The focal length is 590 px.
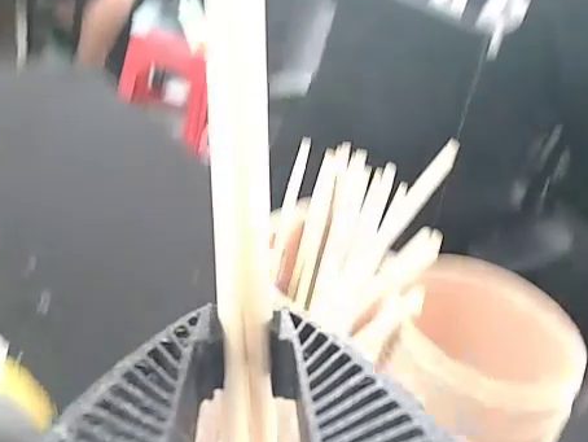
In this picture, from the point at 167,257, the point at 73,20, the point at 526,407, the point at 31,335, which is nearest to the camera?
the point at 526,407

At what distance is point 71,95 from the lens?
2.031 feet

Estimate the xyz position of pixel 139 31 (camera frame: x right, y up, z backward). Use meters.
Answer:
(-0.373, 0.456, -1.412)

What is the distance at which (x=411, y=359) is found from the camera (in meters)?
0.225

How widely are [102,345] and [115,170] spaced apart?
20.6 cm

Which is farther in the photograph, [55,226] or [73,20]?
[73,20]

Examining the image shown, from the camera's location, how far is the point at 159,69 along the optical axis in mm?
1439

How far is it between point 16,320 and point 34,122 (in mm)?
253

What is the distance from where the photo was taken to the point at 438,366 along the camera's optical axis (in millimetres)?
218

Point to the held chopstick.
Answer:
(238,113)

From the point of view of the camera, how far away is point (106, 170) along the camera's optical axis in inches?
20.90

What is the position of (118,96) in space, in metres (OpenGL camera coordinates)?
(-0.193, 0.137, -0.644)

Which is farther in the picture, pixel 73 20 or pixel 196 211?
pixel 73 20

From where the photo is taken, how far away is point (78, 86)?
0.638 metres

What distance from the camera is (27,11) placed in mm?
1378

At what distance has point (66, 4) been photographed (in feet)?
4.551

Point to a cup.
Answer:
(486, 357)

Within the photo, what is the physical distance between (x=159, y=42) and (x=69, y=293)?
3.688 feet

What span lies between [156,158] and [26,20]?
104.7cm
